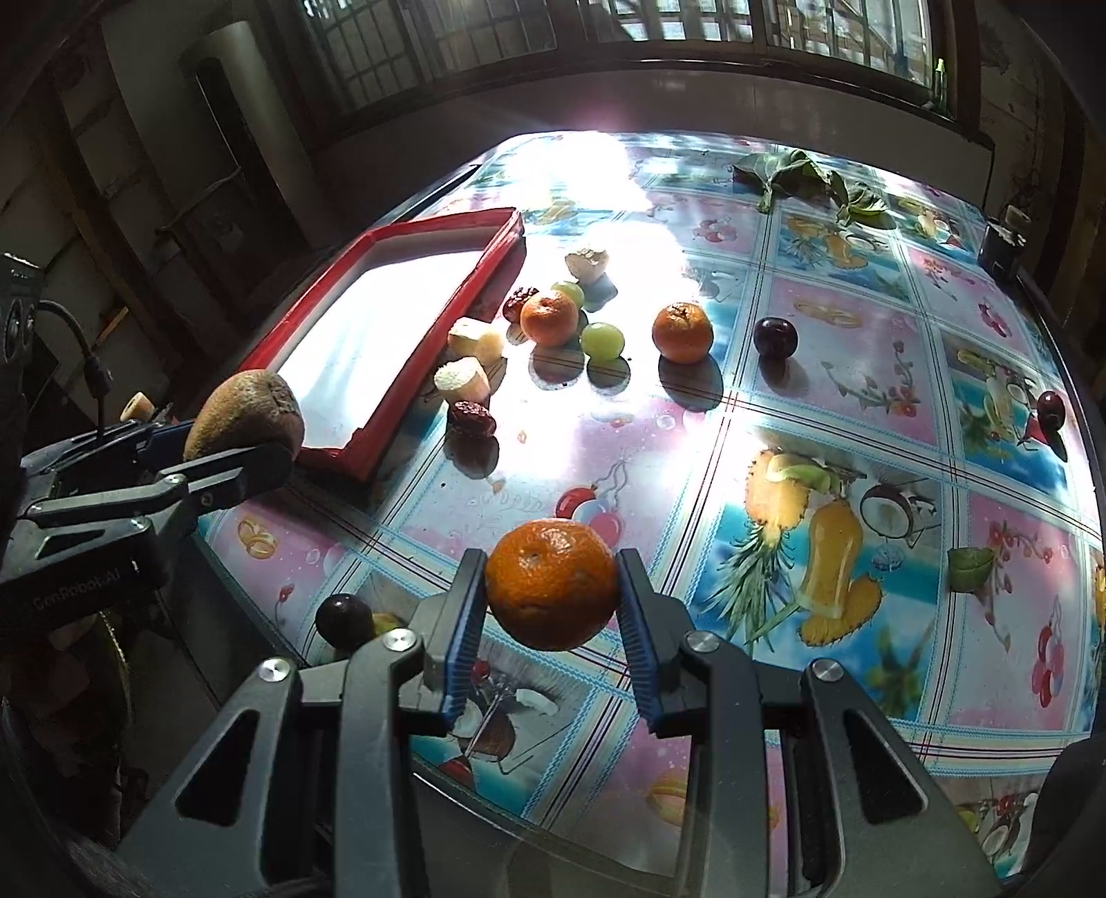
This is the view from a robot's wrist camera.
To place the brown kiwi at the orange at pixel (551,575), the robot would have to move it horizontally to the right in the image.
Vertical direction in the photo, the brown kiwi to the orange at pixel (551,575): down.
